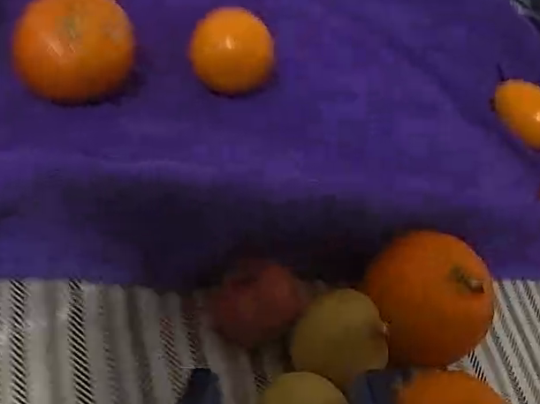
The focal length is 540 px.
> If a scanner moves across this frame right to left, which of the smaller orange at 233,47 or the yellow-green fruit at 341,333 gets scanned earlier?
the yellow-green fruit
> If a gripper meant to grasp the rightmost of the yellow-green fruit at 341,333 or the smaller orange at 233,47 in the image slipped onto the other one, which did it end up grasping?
the smaller orange
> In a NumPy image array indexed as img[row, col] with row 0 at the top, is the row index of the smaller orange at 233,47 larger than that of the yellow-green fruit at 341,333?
no
